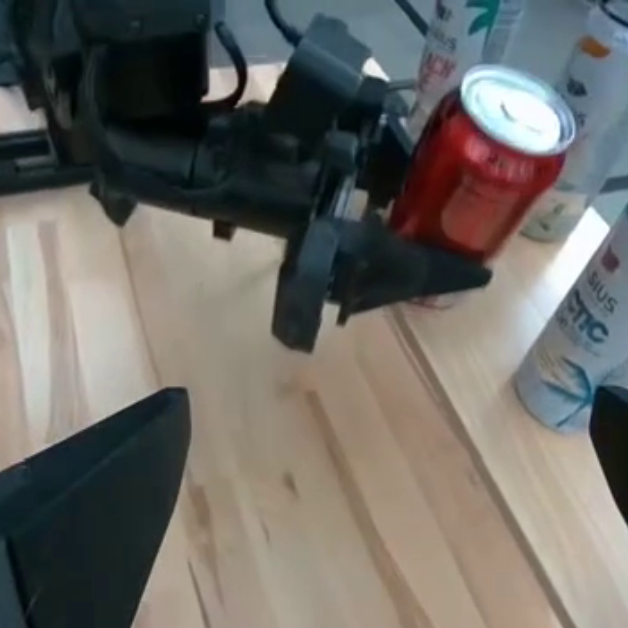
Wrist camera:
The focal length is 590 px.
How wide does the hand have to open to take the red can at x=498, y=136? A rough figure will do. Answer: About 0.06 metres.
Check the length of the red can at x=498, y=136. A rough figure will do. Answer: My estimate is 0.10 metres.
depth from camera for the red can at x=498, y=136
A rough figure will do. Answer: Looks like 0.25 metres.
Work out how far the lid at x=514, y=106 is from the camera's viewpoint. A rough figure will do. Answer: Close to 0.27 metres.
